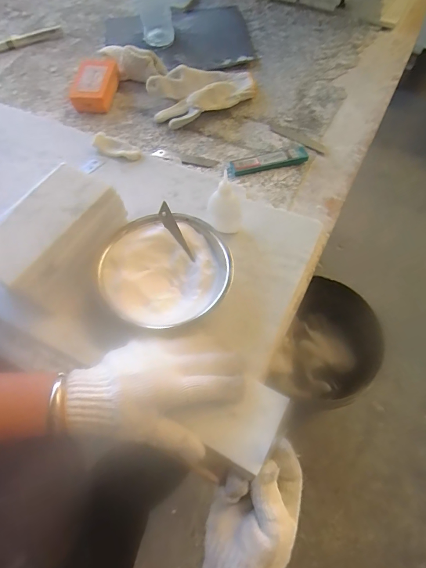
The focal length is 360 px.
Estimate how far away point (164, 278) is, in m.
0.395
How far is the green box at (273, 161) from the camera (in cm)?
53.4
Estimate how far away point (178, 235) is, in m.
0.420
